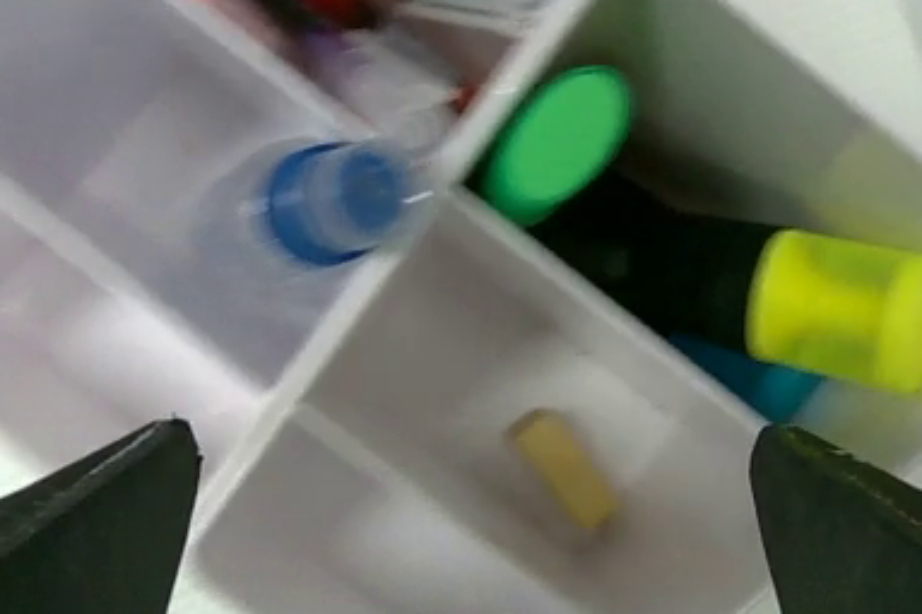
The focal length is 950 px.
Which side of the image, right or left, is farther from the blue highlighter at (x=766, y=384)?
left
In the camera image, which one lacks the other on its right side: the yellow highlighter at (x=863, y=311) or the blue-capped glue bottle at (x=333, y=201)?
the yellow highlighter
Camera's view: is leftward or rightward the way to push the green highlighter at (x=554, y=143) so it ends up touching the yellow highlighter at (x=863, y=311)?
rightward
